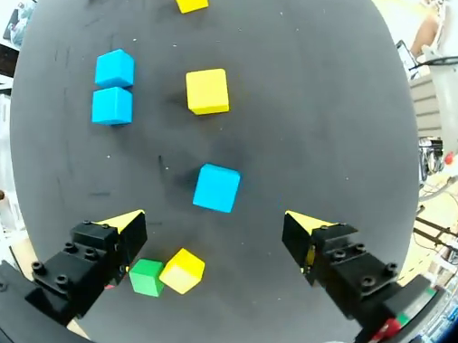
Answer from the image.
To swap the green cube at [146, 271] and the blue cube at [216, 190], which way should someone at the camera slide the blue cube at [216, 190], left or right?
left
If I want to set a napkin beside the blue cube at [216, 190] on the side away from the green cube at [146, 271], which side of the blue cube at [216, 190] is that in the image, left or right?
right
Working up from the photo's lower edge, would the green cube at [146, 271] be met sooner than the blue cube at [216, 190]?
yes
